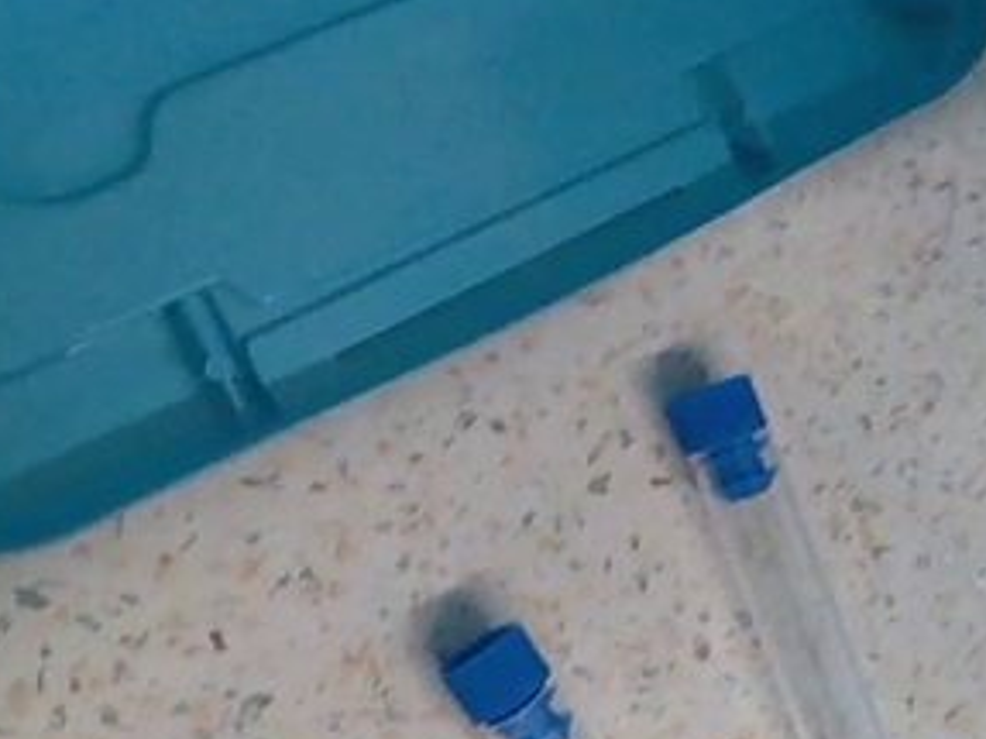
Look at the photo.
(1) Suppose the blue cap at (719, 424) and the lid at (77, 46) trade spots. Would the blue cap at (719, 424) then be the one farther left in the image?
Solution: yes
(2) Bucketing x into two bins where bin 0 is the left half, which does the lid at (77, 46) fall in, column 0 or column 1?
Solution: column 0
